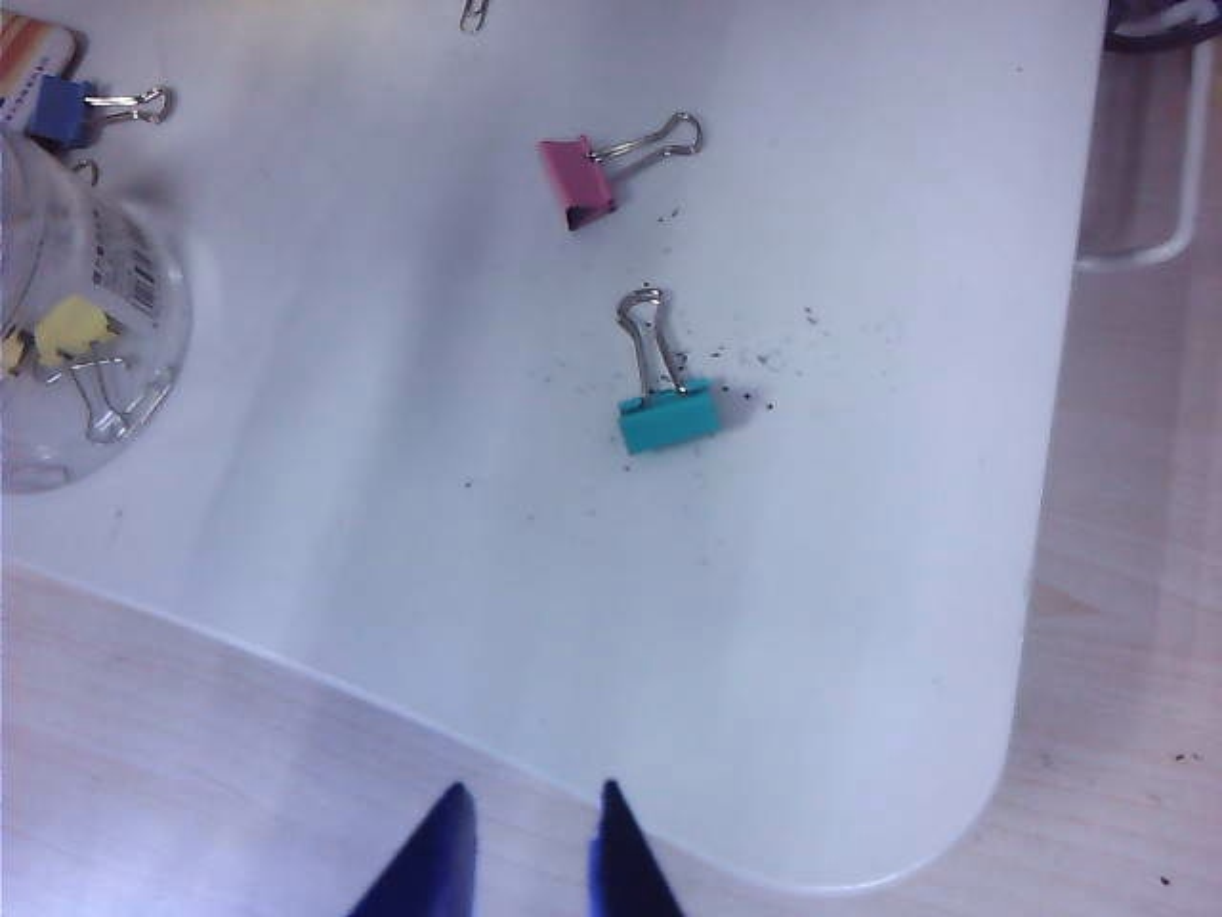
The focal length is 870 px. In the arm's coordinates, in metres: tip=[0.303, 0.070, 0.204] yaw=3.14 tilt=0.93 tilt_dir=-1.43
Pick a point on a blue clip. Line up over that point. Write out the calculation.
Blue clip: at (62, 119)
Going straight down, the gripper lands at: (689, 793)
Gap right in the image ≈ -0.217 m
Gap up in the image ≈ 0.218 m
Image right, in the arm's axes = (cos(yaw), sin(yaw)) = (cos(3.14), sin(3.14)) = (-1.000, 0.002)
Image up, in the arm's axes = (-sin(yaw), cos(yaw)) = (-0.002, -1.000)
Move = gap right × image right + gap up × image up = -0.217 × (-1.000, 0.002) + 0.218 × (-0.002, -1.000) = (0.217, -0.218) m
New position = tip + move = (0.303, 0.070) + (0.217, -0.218) = (0.520, -0.148) m
Length of the move = √(0.217² + (-0.218)²) = 0.308 m
Already lined up (within 0.02 m)? 0.308 ≥ 0.02, so no
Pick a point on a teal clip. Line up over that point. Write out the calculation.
Teal clip: at (676, 415)
Going straight down, the gripper lands at: (689, 793)
Gap right in the image ≈ 0.000 m
Gap up in the image ≈ 0.092 m
Image right, in the arm's axes = (cos(yaw), sin(yaw)) = (cos(3.14), sin(3.14)) = (-1.000, 0.002)
Image up, in the arm's axes = (-sin(yaw), cos(yaw)) = (-0.002, -1.000)
Move = gap right × image right + gap up × image up = 0.000 × (-1.000, 0.002) + 0.092 × (-0.002, -1.000) = (0.000, -0.092) m
New position = tip + move = (0.303, 0.070) + (0.000, -0.092) = (0.303, -0.022) m
Length of the move = √(0.000² + (-0.092)²) = 0.092 m
Already lined up (within 0.02 m)? 0.092 ≥ 0.02, so no
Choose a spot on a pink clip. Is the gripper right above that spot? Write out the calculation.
Pink clip: at (569, 161)
Going straight down, the gripper lands at: (689, 793)
Gap right in the image ≈ -0.031 m
Gap up in the image ≈ 0.176 m
Image right, in the arm's axes = (cos(yaw), sin(yaw)) = (cos(3.14), sin(3.14)) = (-1.000, 0.002)
Image up, in the arm's axes = (-sin(yaw), cos(yaw)) = (-0.002, -1.000)
Move = gap right × image right + gap up × image up = -0.031 × (-1.000, 0.002) + 0.176 × (-0.002, -1.000) = (0.031, -0.176) m
New position = tip + move = (0.303, 0.070) + (0.031, -0.176) = (0.334, -0.106) m
Length of the move = √(0.031² + (-0.176)²) = 0.179 m
Lined up (within 0.02 m)? 0.179 ≥ 0.02, so no
